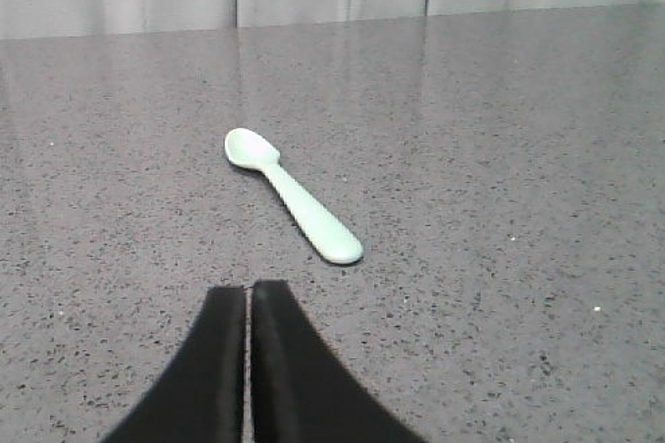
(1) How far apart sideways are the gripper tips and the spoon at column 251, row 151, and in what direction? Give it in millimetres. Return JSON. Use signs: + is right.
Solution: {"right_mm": 10}
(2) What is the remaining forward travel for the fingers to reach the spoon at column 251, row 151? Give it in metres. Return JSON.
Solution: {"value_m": 0.297}
